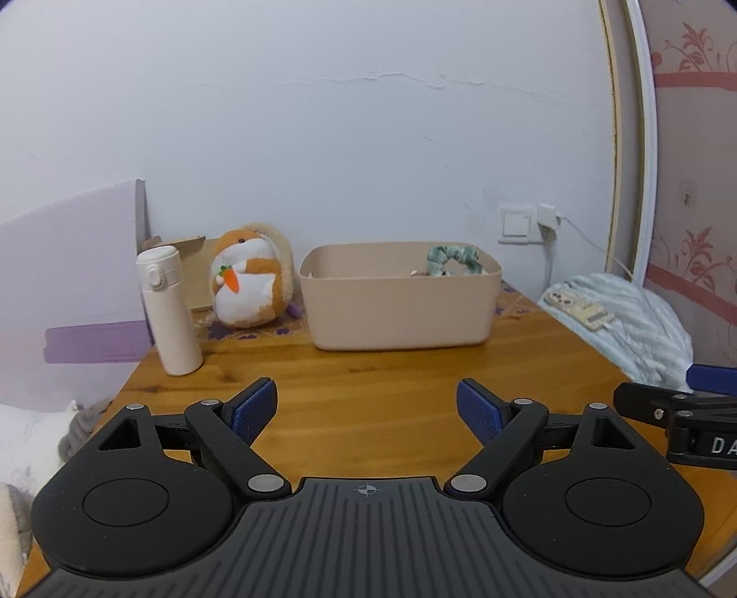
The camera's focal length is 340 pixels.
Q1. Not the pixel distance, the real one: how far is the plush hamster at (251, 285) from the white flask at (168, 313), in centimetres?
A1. 15.3 centimetres.

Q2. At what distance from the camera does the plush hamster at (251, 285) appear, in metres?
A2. 0.527 metres.

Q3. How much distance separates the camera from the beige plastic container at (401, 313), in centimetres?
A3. 45.9 centimetres.

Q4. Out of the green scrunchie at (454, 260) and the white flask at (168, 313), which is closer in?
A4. The white flask.

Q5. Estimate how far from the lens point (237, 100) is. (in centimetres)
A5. 56.9 centimetres.

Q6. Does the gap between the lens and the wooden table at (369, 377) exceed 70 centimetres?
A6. No.

